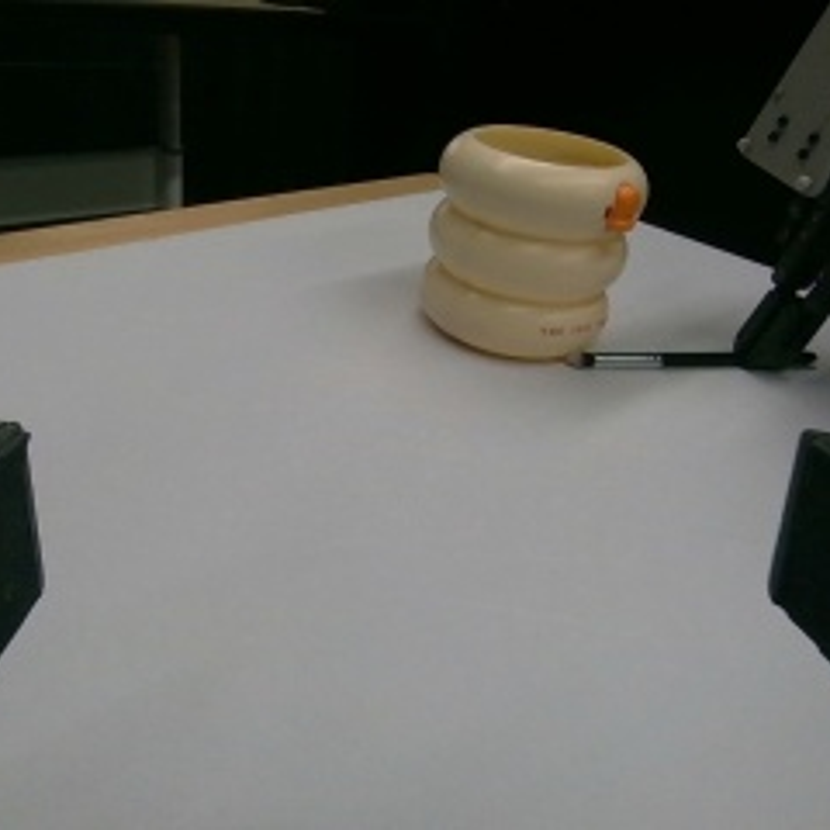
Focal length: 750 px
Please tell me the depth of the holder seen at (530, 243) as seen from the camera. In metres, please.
0.352 metres

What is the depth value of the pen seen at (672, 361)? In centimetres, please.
40.4 centimetres

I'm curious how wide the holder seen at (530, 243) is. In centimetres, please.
9.6 centimetres

